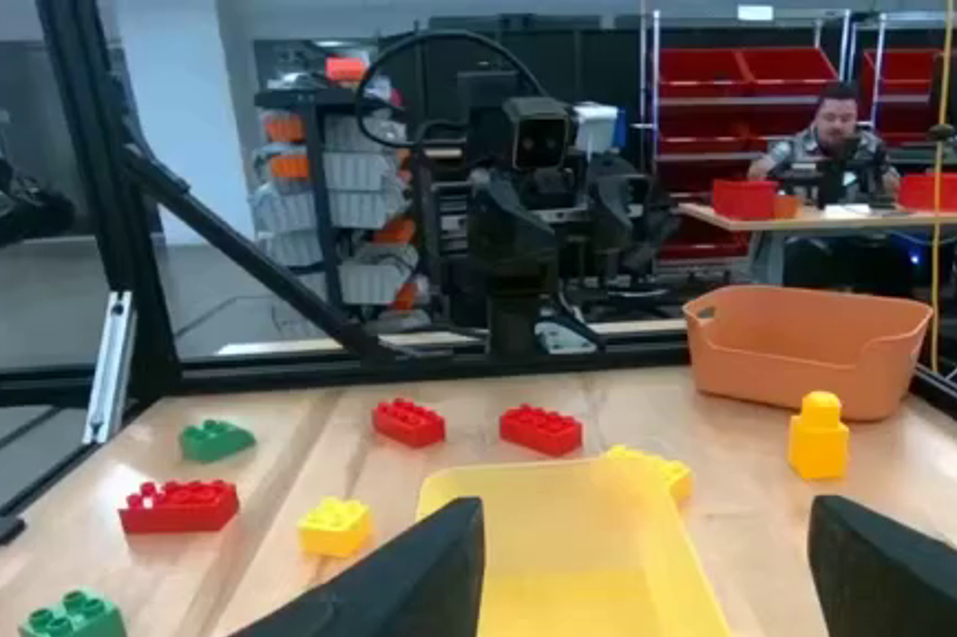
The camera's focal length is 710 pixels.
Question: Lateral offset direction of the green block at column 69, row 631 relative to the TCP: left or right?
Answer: Left.

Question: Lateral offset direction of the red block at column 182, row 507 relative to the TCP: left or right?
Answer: Left.

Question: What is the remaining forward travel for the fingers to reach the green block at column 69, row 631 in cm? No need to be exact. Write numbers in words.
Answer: Eighteen centimetres.

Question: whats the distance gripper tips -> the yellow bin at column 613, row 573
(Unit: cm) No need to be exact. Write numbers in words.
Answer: Thirty centimetres.

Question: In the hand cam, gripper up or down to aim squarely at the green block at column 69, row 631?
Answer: Down.

